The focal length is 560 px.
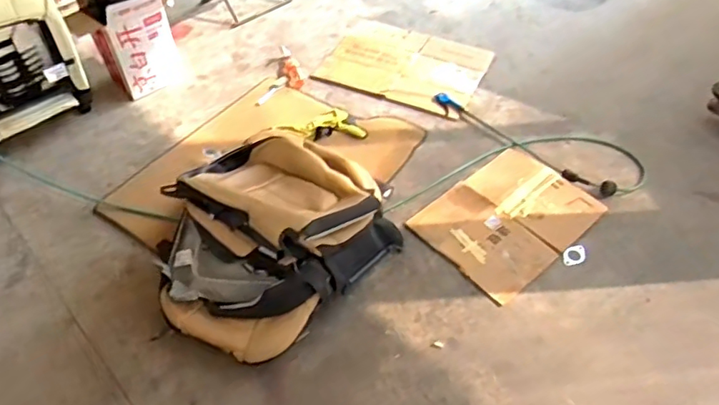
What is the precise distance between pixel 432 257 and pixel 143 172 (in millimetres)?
1167

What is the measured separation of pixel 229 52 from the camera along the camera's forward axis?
2.76 m

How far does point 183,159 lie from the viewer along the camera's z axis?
2.16 meters

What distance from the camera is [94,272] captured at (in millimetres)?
1989

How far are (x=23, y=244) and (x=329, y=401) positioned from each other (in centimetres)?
129.4

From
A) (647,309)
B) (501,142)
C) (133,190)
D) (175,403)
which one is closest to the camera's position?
(175,403)

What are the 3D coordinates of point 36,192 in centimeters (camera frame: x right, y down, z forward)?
(-128.3, -3.8, 220.3)

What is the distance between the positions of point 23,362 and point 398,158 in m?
1.50

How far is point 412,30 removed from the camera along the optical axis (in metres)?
2.74

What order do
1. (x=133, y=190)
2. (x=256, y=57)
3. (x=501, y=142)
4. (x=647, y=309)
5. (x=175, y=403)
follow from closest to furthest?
(x=175, y=403)
(x=647, y=309)
(x=133, y=190)
(x=501, y=142)
(x=256, y=57)

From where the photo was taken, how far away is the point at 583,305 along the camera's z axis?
6.009ft

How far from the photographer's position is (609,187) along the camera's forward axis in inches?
83.91

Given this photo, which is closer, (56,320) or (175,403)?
(175,403)

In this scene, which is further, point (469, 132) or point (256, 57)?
point (256, 57)

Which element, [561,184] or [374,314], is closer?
[374,314]

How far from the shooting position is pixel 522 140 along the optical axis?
7.758ft

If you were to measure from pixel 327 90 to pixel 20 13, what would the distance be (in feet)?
4.03

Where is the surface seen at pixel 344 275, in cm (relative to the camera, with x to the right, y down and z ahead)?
(-4.9, 24.1, 184.4)

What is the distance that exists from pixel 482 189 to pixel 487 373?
764 millimetres

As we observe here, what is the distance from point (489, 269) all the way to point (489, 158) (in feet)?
1.75

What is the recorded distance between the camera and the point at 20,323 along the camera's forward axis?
6.081 feet

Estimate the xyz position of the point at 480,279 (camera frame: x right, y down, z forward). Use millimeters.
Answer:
(427, 271, 1959)

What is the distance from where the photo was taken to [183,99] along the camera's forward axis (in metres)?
2.65
